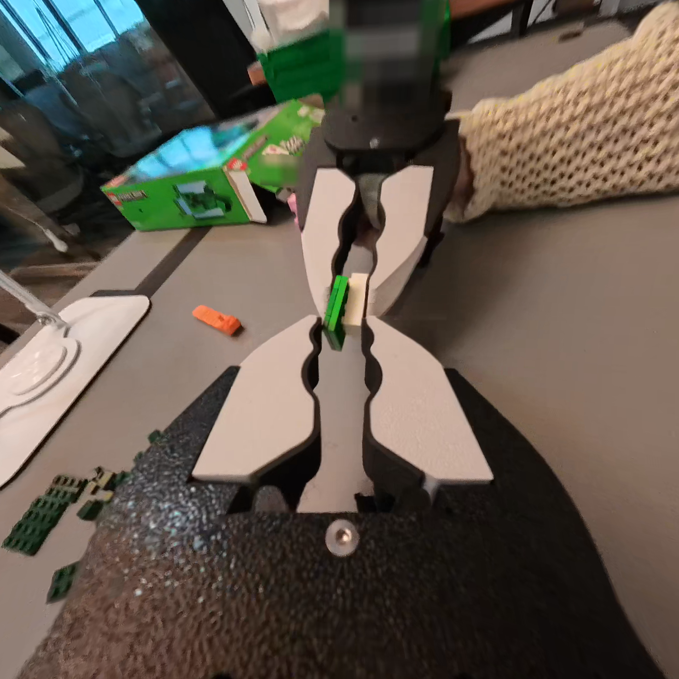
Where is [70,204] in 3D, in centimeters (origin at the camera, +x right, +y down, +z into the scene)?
(-202.8, -101.8, 214.5)

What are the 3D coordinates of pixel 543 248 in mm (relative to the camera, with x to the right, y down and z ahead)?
(164, -73, 229)

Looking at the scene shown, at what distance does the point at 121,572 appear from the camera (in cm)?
4.8

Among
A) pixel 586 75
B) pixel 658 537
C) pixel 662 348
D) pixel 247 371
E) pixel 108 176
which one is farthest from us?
pixel 108 176

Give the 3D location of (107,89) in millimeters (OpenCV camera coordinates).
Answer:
(-2148, -2312, 2636)

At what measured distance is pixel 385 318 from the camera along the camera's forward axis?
0.232 metres

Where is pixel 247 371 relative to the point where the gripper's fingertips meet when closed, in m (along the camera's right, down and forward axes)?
(-0.030, 0.020, -0.051)

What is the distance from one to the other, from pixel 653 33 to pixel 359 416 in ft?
1.018

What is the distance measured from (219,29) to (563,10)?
122.3 cm

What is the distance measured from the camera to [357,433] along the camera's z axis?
18.0 centimetres

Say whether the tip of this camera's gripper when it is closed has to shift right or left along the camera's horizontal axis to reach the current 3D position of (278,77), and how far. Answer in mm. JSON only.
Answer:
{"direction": "left", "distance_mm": 117}

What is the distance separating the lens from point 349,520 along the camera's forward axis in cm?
5.2

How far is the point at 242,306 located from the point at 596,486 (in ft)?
0.958

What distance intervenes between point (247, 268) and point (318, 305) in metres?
0.210

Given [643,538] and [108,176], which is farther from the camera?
[108,176]

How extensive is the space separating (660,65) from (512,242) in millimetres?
124

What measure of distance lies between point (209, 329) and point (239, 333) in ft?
0.125

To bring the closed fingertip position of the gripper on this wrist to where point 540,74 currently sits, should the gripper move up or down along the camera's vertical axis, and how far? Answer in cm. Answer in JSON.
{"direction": "up", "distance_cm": 39.4}

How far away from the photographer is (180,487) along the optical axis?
60mm

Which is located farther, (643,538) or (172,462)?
(643,538)

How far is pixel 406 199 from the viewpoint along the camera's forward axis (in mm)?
154

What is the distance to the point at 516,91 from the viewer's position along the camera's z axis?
16.63 inches

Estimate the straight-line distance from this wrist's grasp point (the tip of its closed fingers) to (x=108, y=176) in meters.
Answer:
4.033

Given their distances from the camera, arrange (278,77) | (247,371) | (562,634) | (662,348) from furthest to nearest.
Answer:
(278,77) > (662,348) > (247,371) > (562,634)

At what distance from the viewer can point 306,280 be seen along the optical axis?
0.953 feet

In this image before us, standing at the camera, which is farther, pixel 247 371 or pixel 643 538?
pixel 643 538

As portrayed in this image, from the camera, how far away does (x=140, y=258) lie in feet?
1.431
